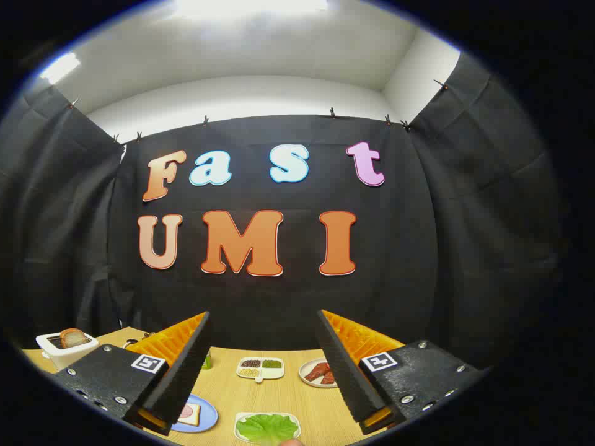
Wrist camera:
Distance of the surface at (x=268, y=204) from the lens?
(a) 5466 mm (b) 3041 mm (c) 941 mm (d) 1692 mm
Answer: (c) 941 mm
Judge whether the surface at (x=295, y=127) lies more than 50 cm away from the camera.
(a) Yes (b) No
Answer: (a) Yes
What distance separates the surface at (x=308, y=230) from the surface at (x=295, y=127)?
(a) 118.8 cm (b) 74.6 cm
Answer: (b) 74.6 cm
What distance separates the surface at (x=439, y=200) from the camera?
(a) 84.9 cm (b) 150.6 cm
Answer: (a) 84.9 cm
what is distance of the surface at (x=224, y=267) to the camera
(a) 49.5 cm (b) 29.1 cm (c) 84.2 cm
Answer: (c) 84.2 cm
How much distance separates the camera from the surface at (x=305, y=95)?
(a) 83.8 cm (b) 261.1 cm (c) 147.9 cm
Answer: (c) 147.9 cm
